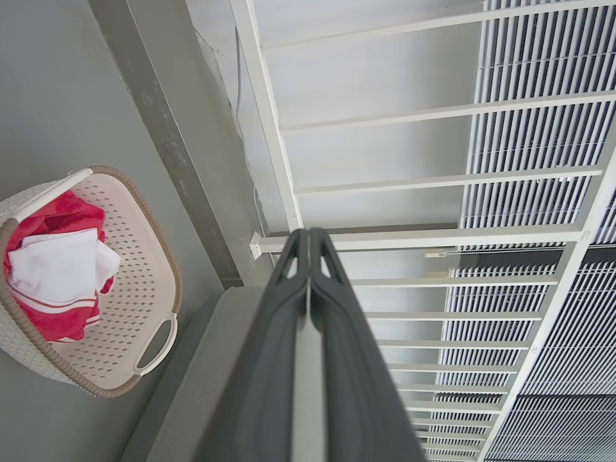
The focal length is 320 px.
In this picture, how far from the camera is the surface at (x=459, y=257)?
[A] 106.7 cm [B] 68.2 cm [C] 166.9 cm [D] 43.6 cm
-> [A] 106.7 cm
In this picture, how far from the camera is the surface at (x=466, y=308)?
[A] 430.0 cm [B] 118.0 cm [C] 225.3 cm
-> [B] 118.0 cm
In this picture, how far from the camera is the surface at (x=431, y=126)?
[A] 99.8 cm [B] 234.1 cm [C] 152.8 cm
-> [A] 99.8 cm
In this picture, how far from the camera is the surface at (x=556, y=416)?
[A] 150.3 cm [B] 512.6 cm [C] 277.6 cm [D] 946.7 cm
-> [A] 150.3 cm
